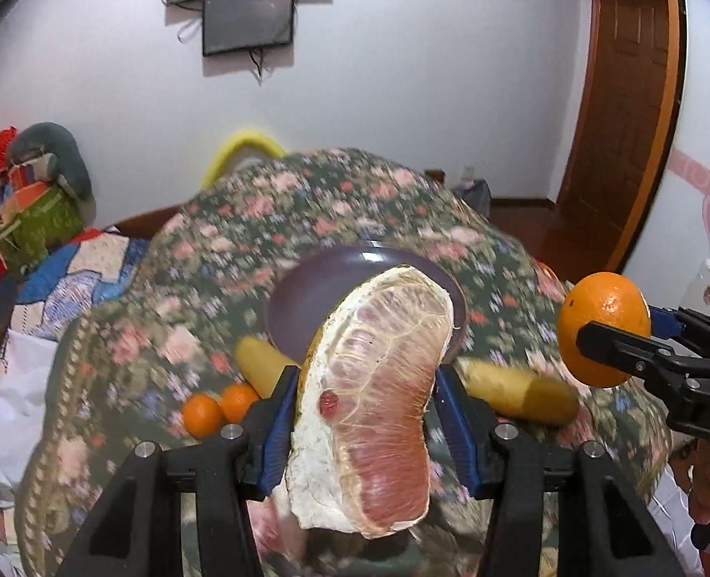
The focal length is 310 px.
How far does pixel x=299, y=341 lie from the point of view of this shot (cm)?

Estimated at 27.1 centimetres.

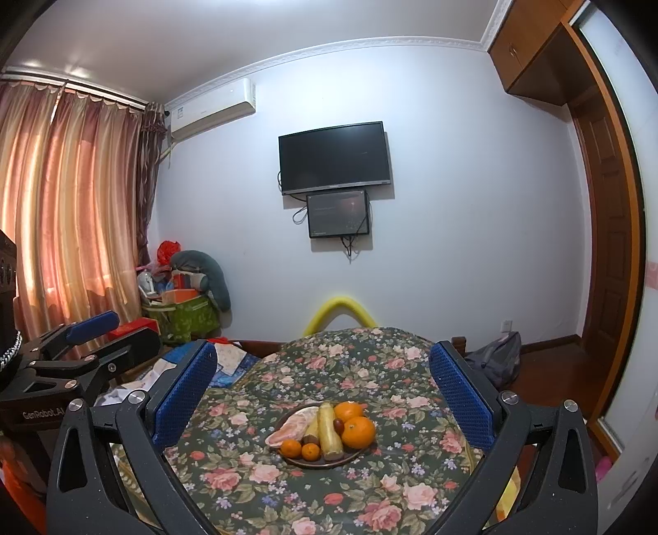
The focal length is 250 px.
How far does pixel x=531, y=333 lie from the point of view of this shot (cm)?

Estimated at 144.9 centimetres.

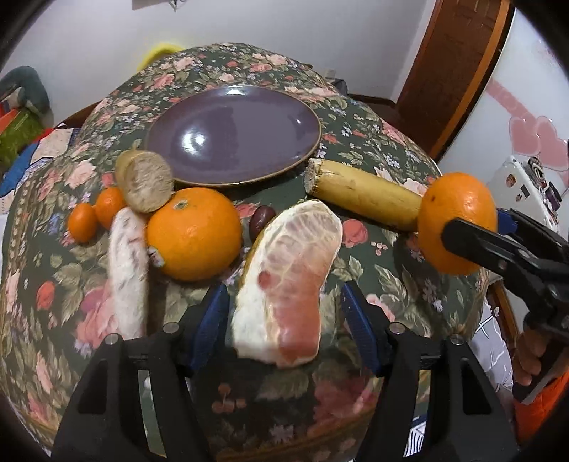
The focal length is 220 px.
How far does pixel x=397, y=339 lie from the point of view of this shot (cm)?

Estimated at 6.8 centimetres.

